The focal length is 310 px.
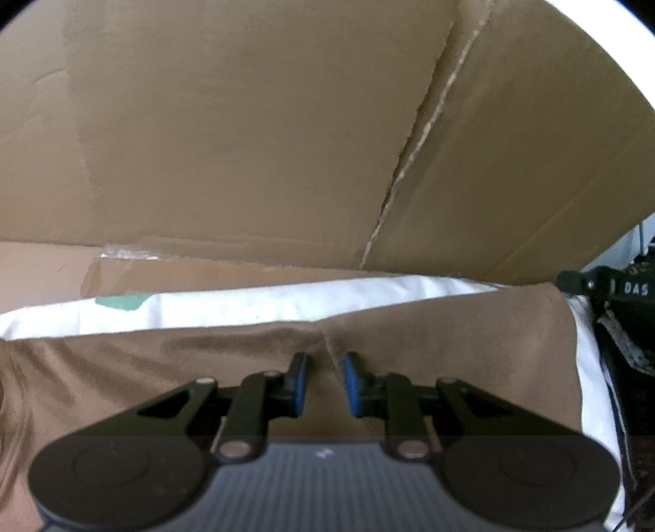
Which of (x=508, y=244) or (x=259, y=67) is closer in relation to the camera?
(x=259, y=67)

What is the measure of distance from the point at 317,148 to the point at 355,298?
0.09 m

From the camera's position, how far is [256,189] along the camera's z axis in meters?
0.17

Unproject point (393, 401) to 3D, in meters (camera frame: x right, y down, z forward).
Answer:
(0.020, 0.032, 0.082)

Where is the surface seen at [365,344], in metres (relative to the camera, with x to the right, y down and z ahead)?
(0.022, 0.029, 0.156)

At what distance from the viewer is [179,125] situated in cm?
12.9

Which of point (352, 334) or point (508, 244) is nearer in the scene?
point (352, 334)

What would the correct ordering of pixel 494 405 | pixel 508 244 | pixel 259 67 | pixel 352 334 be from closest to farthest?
1. pixel 494 405
2. pixel 259 67
3. pixel 352 334
4. pixel 508 244

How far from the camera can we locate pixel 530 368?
168mm

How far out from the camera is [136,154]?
5.38 inches

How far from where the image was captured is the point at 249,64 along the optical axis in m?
0.10

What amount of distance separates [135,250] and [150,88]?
11.7 cm

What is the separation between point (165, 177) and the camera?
15.5cm

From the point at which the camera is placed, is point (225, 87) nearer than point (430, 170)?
Yes

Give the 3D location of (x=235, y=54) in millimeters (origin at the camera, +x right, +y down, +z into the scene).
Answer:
(-38, -102, 100)

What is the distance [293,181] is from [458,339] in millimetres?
133

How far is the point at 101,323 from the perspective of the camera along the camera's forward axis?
0.486 ft

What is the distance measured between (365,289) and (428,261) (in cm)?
5.9

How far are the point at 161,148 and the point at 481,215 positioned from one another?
0.20 m

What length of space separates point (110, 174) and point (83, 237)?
0.07m

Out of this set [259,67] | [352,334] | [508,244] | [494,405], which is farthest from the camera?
[508,244]

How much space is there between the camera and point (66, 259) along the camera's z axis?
167 millimetres

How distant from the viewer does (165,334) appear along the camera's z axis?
0.14m
